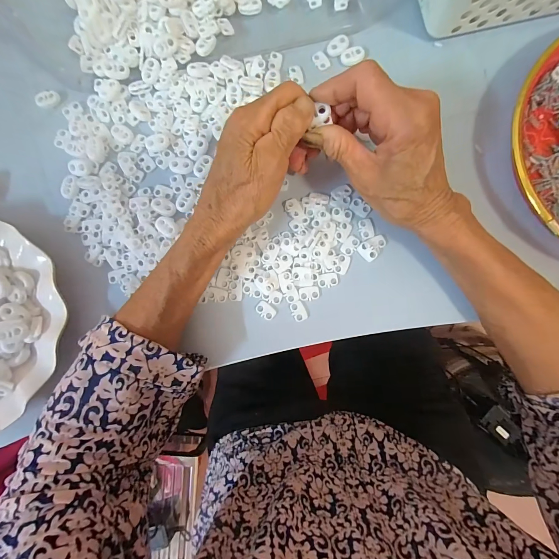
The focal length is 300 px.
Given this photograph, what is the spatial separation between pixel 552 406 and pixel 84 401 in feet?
1.14

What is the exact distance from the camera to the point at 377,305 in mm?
267

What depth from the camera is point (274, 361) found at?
1.548 ft

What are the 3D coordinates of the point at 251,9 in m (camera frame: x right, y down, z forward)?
(-0.026, -0.254, 0.279)

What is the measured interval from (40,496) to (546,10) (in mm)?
541

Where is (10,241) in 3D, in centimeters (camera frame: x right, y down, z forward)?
(-23.4, -3.3, 25.9)

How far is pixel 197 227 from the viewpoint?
0.21 meters

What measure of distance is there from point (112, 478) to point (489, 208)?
379 millimetres

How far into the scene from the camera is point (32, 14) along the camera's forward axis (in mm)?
292

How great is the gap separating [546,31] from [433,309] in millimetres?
266

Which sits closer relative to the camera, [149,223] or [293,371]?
[149,223]

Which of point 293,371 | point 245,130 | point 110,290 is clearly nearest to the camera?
point 245,130

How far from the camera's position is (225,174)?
20.0cm

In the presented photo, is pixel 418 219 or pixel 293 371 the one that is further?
pixel 293 371

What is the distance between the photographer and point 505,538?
0.734ft

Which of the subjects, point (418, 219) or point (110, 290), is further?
point (110, 290)

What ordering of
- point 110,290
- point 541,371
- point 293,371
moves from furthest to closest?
point 293,371 → point 110,290 → point 541,371

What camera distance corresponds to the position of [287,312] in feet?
0.88

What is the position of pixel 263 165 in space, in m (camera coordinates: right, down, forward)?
(-0.010, -0.075, 0.195)

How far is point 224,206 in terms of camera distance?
0.675 feet

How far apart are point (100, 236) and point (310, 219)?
0.640ft

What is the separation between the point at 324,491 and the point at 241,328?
179 mm

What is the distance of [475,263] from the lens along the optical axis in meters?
0.22
